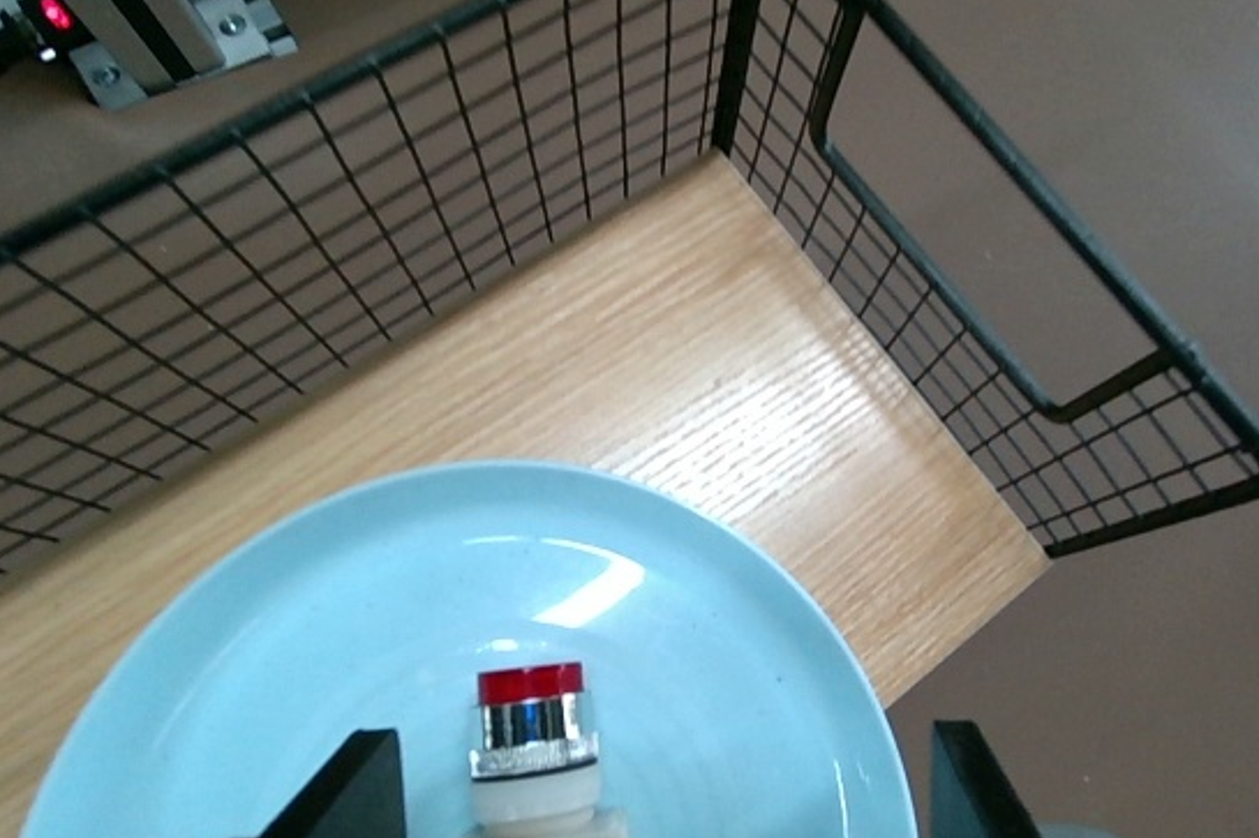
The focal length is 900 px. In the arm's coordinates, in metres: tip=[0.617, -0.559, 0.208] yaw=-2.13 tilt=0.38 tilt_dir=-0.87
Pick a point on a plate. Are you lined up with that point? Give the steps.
Plate: at (770, 769)
Going straight down, the gripper lands at: (659, 725)
Error right in the picture: about 0.027 m
Error up in the picture: about -0.010 m
Picture right, in the arm's axes = (cos(yaw), sin(yaw)) = (cos(-2.13), sin(-2.13)) = (-0.531, -0.848)
Picture up, in the arm's axes = (-sin(yaw), cos(yaw)) = (0.848, -0.531)
Move = error right * picture right + error up * picture up = 0.027 * (-0.531, -0.848) + (-0.010) * (0.848, -0.531) = (-0.023, -0.018) m
Target = tip + move = (0.617, -0.559) + (-0.023, -0.018) = (0.594, -0.577) m
Length of the move = sqrt((-0.023)^2 + (-0.018)^2) = 0.029 m
Lined up (within 0.02 m)? 0.029 >= 0.02, so no
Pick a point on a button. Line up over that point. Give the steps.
Button: at (530, 735)
Going straight down, the gripper lands at: (659, 725)
Error right in the picture: about -0.028 m
Error up in the picture: about 0.000 m
Picture right, in the arm's axes = (cos(yaw), sin(yaw)) = (cos(-2.13), sin(-2.13)) = (-0.531, -0.848)
Picture up, in the arm's axes = (-sin(yaw), cos(yaw)) = (0.848, -0.531)
Move = error right * picture right + error up * picture up = -0.028 * (-0.531, -0.848) + 0.000 * (0.848, -0.531) = (0.015, 0.024) m
Target = tip + move = (0.617, -0.559) + (0.015, 0.024) = (0.632, -0.535) m
Length of the move = sqrt(0.015^2 + 0.024^2) = 0.028 m
Lined up before moving (within 0.02 m)? 0.028 >= 0.02, so no
